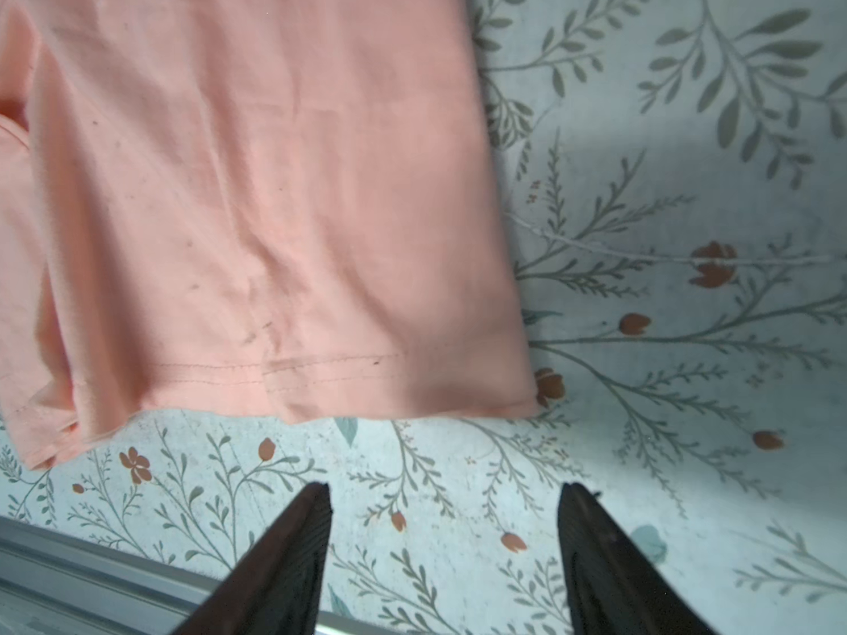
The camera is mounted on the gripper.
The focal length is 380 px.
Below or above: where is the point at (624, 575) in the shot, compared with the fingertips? Below.
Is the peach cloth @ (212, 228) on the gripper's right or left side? Left.
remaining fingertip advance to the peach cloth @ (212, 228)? Approximately 76 millimeters.
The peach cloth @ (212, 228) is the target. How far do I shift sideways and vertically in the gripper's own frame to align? 85 millimeters left, then 41 millimeters up.
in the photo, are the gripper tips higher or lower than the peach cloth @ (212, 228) Lower.
